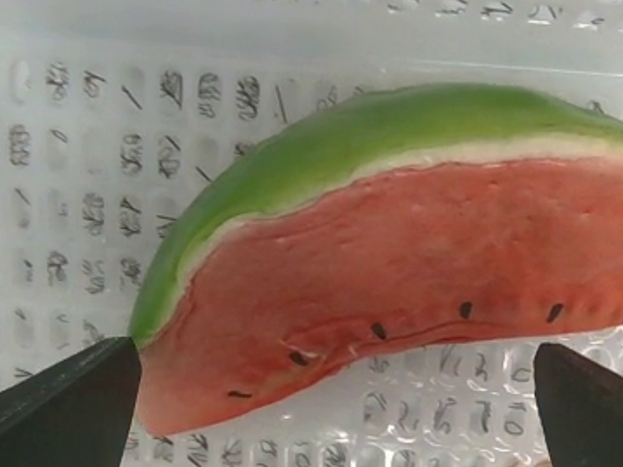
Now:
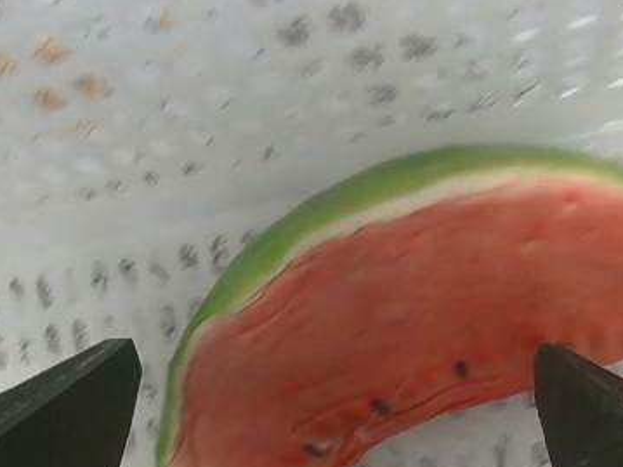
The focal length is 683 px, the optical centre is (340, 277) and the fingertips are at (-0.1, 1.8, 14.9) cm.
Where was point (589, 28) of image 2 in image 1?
out of view
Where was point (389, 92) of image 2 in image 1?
out of view
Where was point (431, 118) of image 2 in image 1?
[447, 11]
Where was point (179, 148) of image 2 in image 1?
out of view
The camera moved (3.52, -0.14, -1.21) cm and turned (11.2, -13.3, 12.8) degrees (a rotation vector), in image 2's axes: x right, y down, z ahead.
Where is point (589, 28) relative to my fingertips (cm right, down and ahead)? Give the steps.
Same point in image 1: out of view, so can't triangulate
Depth by eye ≈ 13.2 cm
Right of the camera = (x − centre x) × depth ÷ focal length = (589 − 340) × 13.2 ÷ 683 = 4.8 cm
Down from the camera = (y − centre y) × depth ÷ focal length = (28 − 277) × 13.2 ÷ 683 = -4.8 cm
From the fingertips = (right, down, depth) − fingertips = (4.8, -4.8, 13.2) − (-0.1, 1.8, 14.9) = (4.9, -6.6, -1.7) cm
Is that point where the fingertips would close? no
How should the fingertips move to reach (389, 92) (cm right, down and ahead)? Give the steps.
Same point in image 1: out of view, so can't triangulate
Depth by eye ≈ 14.9 cm
Right of the camera = (x − centre x) × depth ÷ focal length = (389 − 340) × 14.9 ÷ 683 = 1.1 cm
Down from the camera = (y − centre y) × depth ÷ focal length = (92 − 277) × 14.9 ÷ 683 = -4.0 cm
From the fingertips = (right, down, depth) − fingertips = (1.1, -4.0, 14.9) − (-0.1, 1.8, 14.9) = (1.2, -5.8, 0.0) cm
Is that point where the fingertips would close? no
